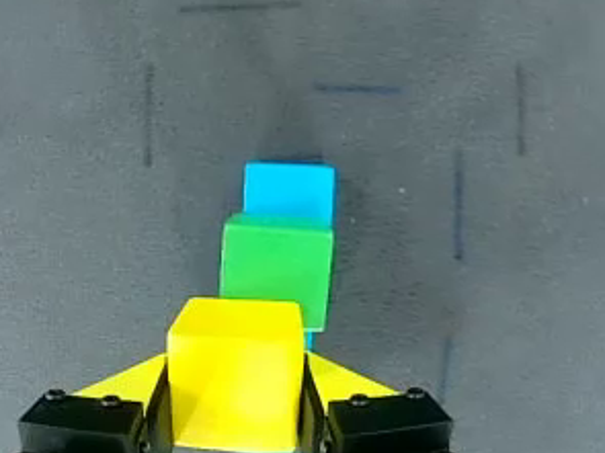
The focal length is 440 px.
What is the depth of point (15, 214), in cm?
18.5
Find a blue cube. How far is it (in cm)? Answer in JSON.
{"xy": [275, 187], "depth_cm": 14.4}
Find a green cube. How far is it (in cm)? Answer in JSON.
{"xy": [271, 257], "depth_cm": 11.7}
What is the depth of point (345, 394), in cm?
8.0
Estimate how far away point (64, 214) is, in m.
0.183
